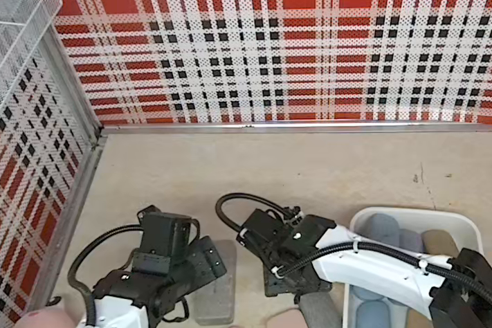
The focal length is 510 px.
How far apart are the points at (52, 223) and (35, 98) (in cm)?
27.3
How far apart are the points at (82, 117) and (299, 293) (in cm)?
71.8
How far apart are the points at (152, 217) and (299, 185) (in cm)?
50.7
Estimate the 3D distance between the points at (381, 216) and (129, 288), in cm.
53.8
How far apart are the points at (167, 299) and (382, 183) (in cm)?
62.3
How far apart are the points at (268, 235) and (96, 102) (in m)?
0.708
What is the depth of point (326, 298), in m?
0.923
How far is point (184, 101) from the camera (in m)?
1.237
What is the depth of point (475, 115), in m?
1.266
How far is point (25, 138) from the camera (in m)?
1.005
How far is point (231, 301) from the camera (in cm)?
92.7
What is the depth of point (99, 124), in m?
1.273
